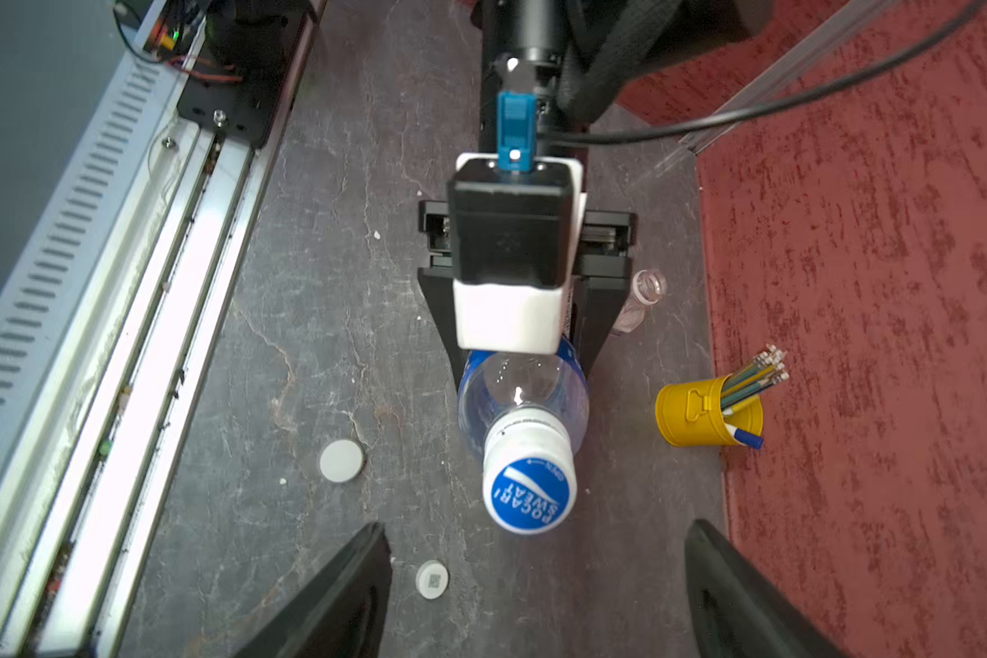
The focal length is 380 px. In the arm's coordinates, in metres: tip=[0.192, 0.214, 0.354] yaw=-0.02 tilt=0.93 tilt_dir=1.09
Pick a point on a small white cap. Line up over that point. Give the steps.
Small white cap: at (530, 476)
Going straight down, the gripper lands at: (355, 490)
Error right in the image ≈ 0.008 m
Error up in the image ≈ 0.016 m
Image right, in the arm's axes = (cos(yaw), sin(yaw)) = (cos(-0.02), sin(-0.02)) = (1.000, -0.020)
Image up, in the arm's axes = (-sin(yaw), cos(yaw)) = (0.020, 1.000)
Move = error right × image right + error up × image up = 0.008 × (1.000, -0.020) + 0.016 × (0.020, 1.000) = (0.008, 0.016) m
New position = tip + move = (0.192, 0.214) + (0.008, 0.016) = (0.200, 0.230) m
Length of the move = √(0.008² + 0.016²) = 0.018 m
Lined up to begin with (within 0.02 m)? 0.018 < 0.02, so yes
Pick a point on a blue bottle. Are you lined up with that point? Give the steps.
Blue bottle: at (522, 403)
Going straight down, the gripper lands at: (355, 490)
Error right in the image ≈ 0.015 m
Error up in the image ≈ 0.039 m
Image right, in the arm's axes = (cos(yaw), sin(yaw)) = (cos(-0.02), sin(-0.02)) = (1.000, -0.020)
Image up, in the arm's axes = (-sin(yaw), cos(yaw)) = (0.020, 1.000)
Move = error right × image right + error up × image up = 0.015 × (1.000, -0.020) + 0.039 × (0.020, 1.000) = (0.016, 0.039) m
New position = tip + move = (0.192, 0.214) + (0.016, 0.039) = (0.208, 0.253) m
Length of the move = √(0.016² + 0.039²) = 0.042 m
Lined up (within 0.02 m)? 0.042 ≥ 0.02, so no
